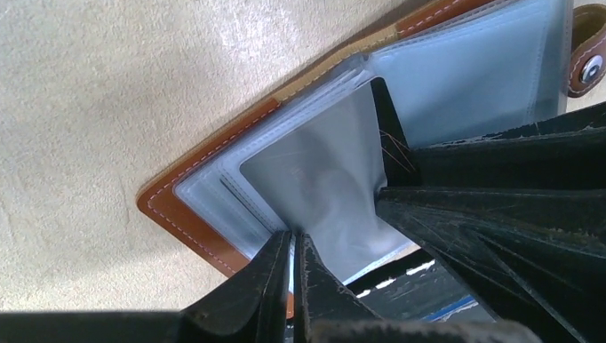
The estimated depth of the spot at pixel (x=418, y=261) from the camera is 21.3 centimetres.
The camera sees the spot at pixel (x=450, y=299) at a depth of 24.9 centimetres.
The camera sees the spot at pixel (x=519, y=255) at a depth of 11.1 centimetres.
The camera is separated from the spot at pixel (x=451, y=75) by 13.2 centimetres.
